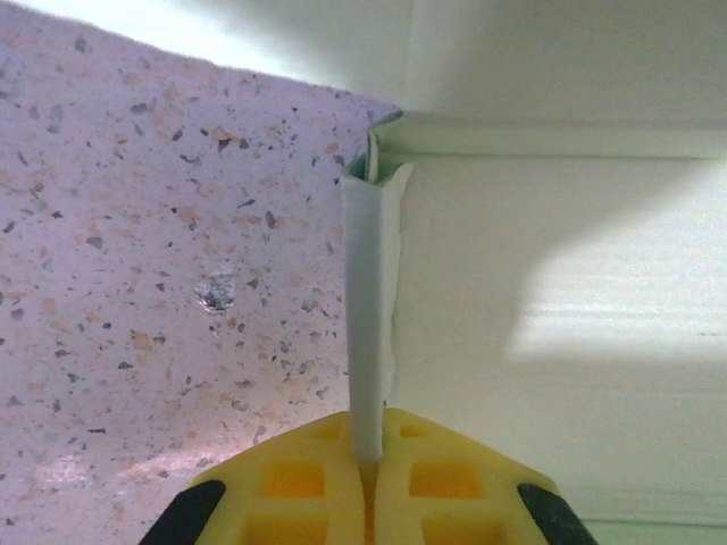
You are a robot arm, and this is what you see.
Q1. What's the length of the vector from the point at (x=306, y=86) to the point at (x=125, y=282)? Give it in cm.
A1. 5.7

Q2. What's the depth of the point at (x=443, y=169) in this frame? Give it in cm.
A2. 10.2

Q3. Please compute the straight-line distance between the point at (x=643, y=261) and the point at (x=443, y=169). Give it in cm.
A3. 5.8

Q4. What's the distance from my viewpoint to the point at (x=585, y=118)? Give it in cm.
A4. 10.0

